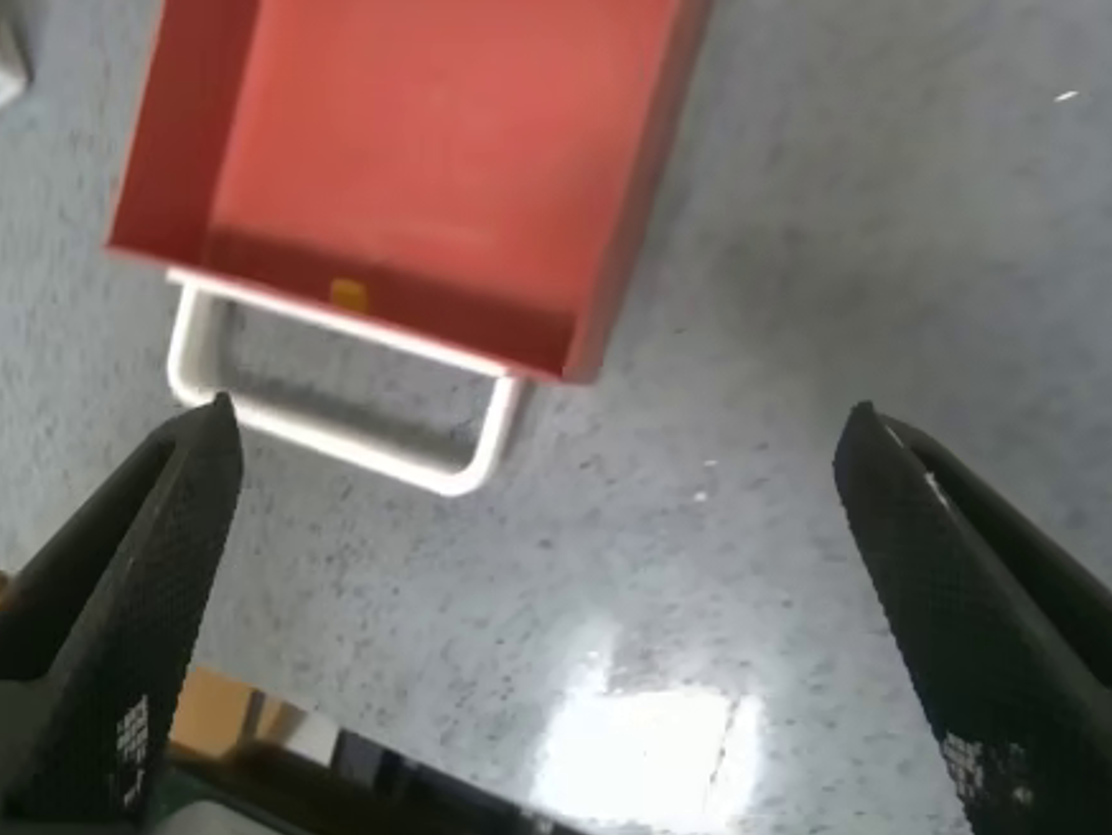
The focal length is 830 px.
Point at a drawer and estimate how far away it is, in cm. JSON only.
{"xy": [418, 154], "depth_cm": 35.2}
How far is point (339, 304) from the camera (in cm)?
33.4
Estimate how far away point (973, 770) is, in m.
0.092
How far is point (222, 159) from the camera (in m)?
0.372
